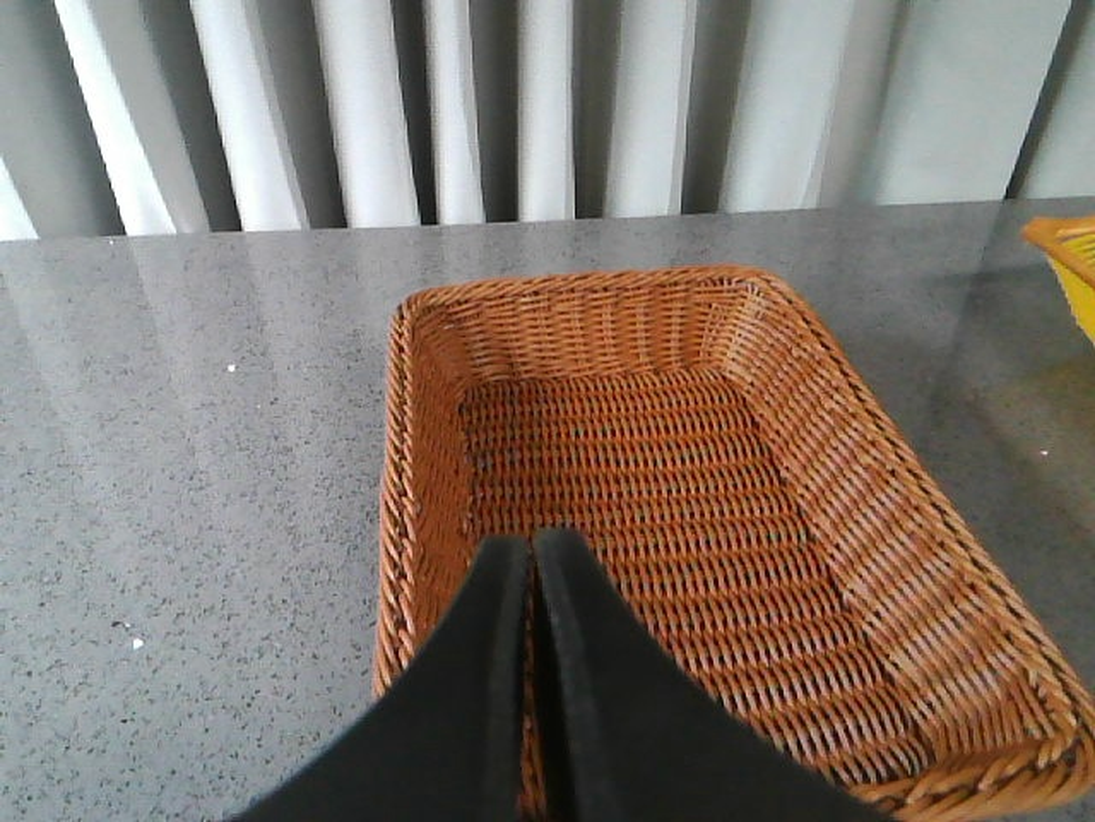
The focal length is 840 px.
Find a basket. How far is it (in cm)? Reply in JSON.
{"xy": [678, 415], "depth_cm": 49.3}
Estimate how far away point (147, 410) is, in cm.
51.7
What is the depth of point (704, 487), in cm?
44.8
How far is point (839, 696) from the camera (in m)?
0.35
